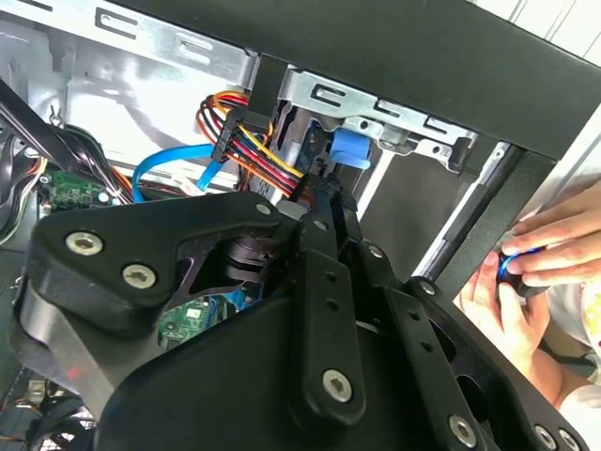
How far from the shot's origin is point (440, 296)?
11.7 cm

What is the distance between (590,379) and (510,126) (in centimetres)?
84.2

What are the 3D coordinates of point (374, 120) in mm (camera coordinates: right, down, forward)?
(30, -41, 149)

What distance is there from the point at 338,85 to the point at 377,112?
0.018 meters

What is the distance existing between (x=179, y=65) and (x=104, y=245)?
72mm

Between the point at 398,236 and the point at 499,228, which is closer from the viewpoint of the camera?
the point at 499,228

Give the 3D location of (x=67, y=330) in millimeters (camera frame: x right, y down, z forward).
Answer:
(-41, 19, 66)

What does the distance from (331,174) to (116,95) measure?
0.656 ft

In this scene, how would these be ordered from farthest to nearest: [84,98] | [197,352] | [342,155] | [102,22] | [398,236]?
[84,98]
[398,236]
[342,155]
[102,22]
[197,352]

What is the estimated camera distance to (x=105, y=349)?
6.6 centimetres

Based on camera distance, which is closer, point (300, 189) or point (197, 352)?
point (197, 352)

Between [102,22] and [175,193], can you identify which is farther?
[175,193]

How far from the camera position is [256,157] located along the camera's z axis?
0.521 feet

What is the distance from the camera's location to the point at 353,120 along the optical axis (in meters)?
0.147

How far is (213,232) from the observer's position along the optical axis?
0.091 meters

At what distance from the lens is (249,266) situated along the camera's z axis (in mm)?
113

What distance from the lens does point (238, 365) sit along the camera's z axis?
0.067 m

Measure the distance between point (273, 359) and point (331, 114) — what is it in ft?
0.306

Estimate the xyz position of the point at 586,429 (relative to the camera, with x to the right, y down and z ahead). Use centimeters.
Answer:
(41.9, 30.0, 53.8)

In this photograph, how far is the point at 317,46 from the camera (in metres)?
0.119

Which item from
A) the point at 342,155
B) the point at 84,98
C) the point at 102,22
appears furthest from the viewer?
the point at 84,98

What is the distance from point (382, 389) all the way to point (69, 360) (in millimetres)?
60

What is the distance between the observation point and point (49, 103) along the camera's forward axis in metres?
0.217
